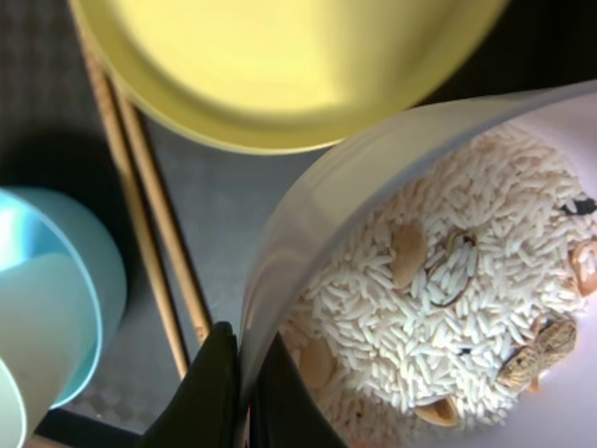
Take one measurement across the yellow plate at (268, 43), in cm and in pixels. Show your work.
True size ≈ 15.5 cm
Edge pixels: (95, 49), (472, 49)
Size in pixels = 472 − 95 = 377 px
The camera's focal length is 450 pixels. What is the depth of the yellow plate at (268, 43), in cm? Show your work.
Depth = focal length × true size ÷ size in pixels = 450 × 15.5 ÷ 377 = 18.5 cm
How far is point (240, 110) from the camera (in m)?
0.207
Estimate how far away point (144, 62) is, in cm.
20.9
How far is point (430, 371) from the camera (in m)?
0.117
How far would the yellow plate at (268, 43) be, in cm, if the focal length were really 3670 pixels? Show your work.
Depth = focal length × true size ÷ size in pixels = 3670 × 15.5 ÷ 377 = 150.9 cm
